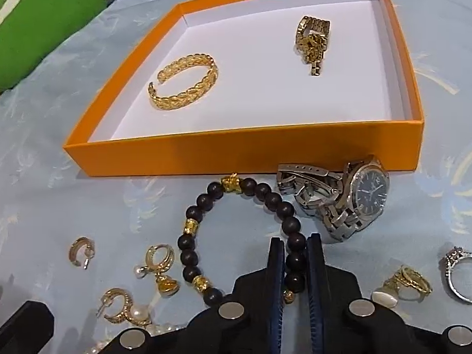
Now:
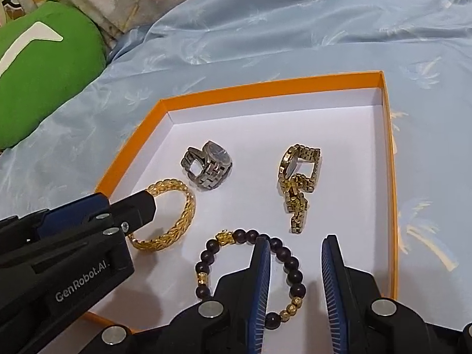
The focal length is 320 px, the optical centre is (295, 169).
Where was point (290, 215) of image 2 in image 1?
[309, 65]
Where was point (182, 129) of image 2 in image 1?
[196, 30]
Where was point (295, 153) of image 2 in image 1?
[308, 24]
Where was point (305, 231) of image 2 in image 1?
[322, 75]
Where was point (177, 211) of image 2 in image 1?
[196, 80]
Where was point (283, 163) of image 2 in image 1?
[299, 28]
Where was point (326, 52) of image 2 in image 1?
out of view
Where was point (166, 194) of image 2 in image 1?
[187, 70]
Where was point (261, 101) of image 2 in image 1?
out of view
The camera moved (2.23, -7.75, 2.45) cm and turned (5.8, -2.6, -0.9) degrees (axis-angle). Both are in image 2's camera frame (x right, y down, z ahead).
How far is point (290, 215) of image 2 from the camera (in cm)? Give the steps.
In image 1: (309, 65)
Lens distortion: small
With the camera's turn undone = (309, 65) rotated by (-5.8, 2.6, 0.9) degrees = (324, 100)
Shift in y = 100 - 215 = -115 px
Pixels from centre = 100 - 169 = -69 px
Depth = (focal length * move down - pixels from centre * move ahead) / shift = (320 * (-7.75) - (-69) * 2.45) / (-115) = (-2480 - (-169.05)) / (-115) = -2310.95 / (-115) = 20.1 cm
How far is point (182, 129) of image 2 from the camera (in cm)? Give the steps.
In image 1: (196, 30)
Lens distortion: too large to triangulate
Depth by eye ≈ 29.2 cm
